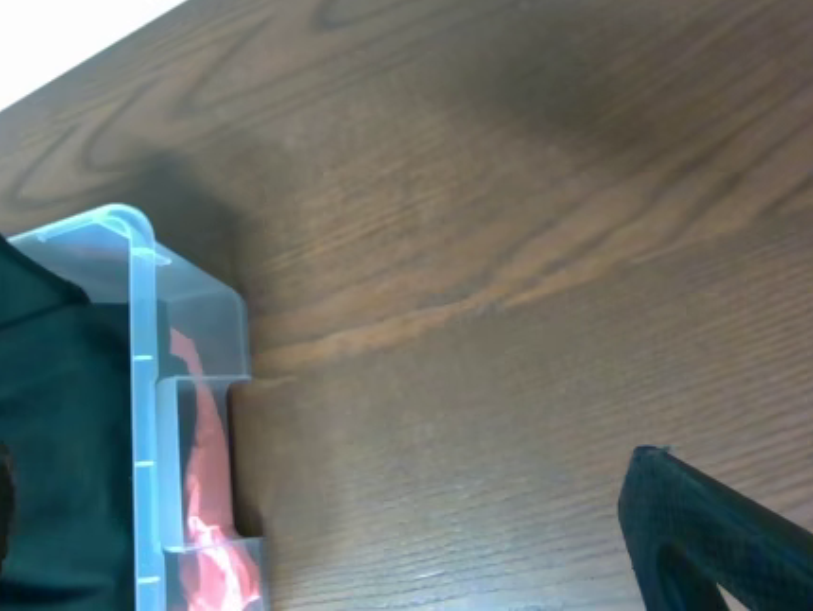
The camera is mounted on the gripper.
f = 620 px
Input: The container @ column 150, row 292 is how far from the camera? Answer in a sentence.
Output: Measured from the camera, the container @ column 150, row 292 is 32.3 cm away.
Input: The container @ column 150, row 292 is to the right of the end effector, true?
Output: No
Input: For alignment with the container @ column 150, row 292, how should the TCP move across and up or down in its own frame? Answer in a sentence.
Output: The in-plane displacement from the gripper axis to the container @ column 150, row 292 amounts to 8.9 cm left and 7.4 cm down.
